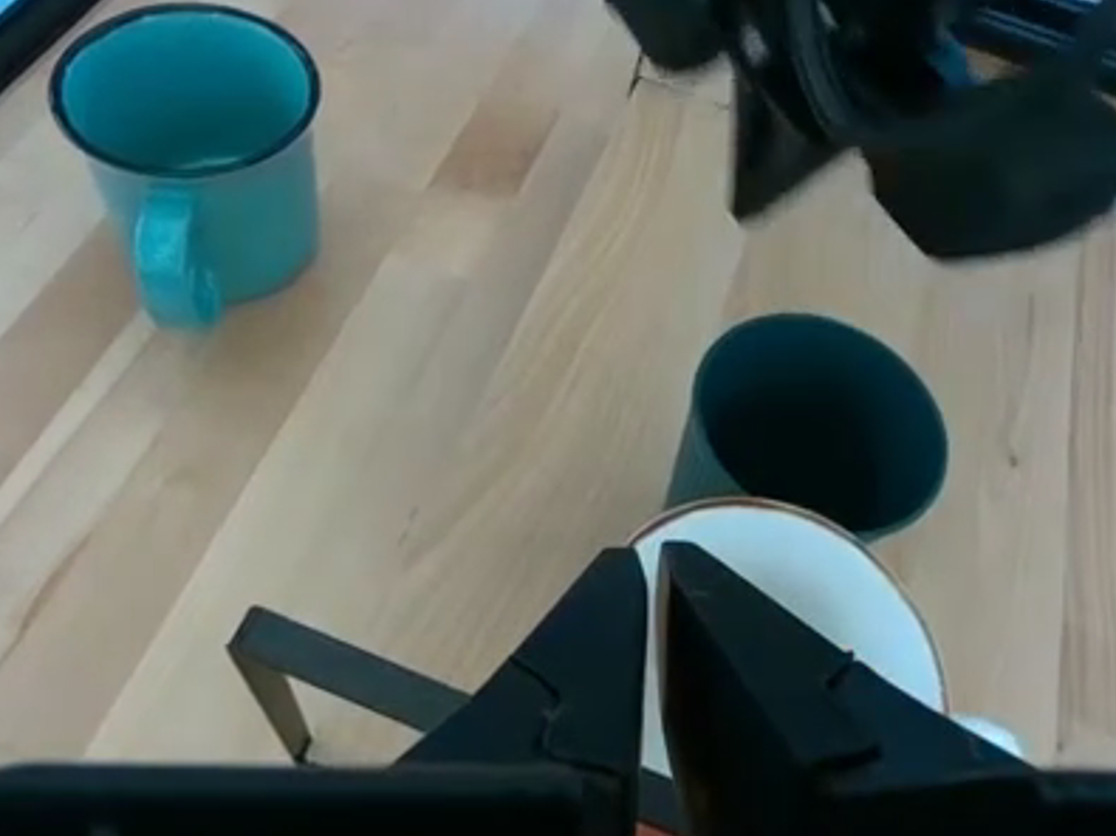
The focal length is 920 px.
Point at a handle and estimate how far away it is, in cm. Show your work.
Location: (182, 297)
Edges: (151, 194), (189, 327)
Span in the image = √((189 - 151)² + (327 - 194)²) = 138 px
Real span ≈ 5.8 cm
Depth = focal length × real span / span in the image = 920 × 5.8 / 138 = 38.7 cm
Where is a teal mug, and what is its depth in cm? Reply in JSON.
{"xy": [182, 91], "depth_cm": 45.3}
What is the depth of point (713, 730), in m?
0.068
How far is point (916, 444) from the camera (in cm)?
29.7
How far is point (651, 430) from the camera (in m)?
0.406
